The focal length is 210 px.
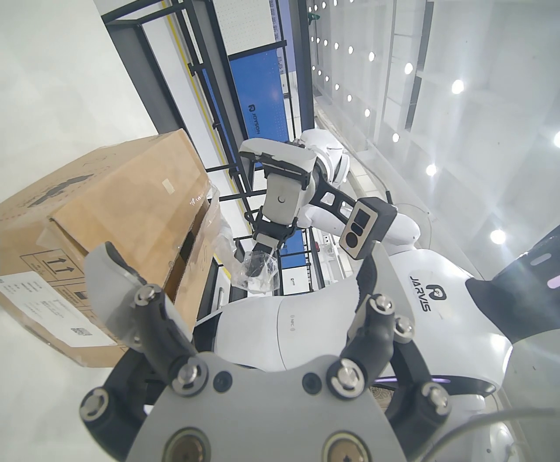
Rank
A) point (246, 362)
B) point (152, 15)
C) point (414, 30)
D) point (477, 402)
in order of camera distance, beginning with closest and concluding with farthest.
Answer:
1. point (477, 402)
2. point (246, 362)
3. point (152, 15)
4. point (414, 30)

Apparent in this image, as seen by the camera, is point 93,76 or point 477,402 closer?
point 477,402

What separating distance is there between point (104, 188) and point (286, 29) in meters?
2.979

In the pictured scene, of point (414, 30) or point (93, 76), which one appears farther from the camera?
point (414, 30)

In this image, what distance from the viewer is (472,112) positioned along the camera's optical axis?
125.98 inches

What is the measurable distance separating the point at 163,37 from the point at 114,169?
2.629 m

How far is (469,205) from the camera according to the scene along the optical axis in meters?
3.570

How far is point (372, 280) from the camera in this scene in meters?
0.099

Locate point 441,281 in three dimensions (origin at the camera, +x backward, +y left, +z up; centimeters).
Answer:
(-38.6, -33.4, -9.0)

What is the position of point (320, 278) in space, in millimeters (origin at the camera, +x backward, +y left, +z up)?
(-1487, -380, -310)

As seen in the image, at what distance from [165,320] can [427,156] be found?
5.500 m

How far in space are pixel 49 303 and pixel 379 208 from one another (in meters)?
0.342

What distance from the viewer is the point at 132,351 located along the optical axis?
76 millimetres

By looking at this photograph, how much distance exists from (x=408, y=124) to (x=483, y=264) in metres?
3.146

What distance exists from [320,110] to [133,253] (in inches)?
275.96

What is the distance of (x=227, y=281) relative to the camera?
8.464ft

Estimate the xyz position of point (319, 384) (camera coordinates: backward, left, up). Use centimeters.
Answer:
(-5.6, -1.4, -4.1)

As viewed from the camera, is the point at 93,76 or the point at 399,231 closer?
the point at 93,76

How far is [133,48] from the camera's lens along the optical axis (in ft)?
2.694

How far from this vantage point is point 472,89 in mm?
3057

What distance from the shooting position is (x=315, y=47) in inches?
210.46

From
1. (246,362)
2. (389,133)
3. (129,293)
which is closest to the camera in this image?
(129,293)

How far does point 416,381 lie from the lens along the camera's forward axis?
64 mm
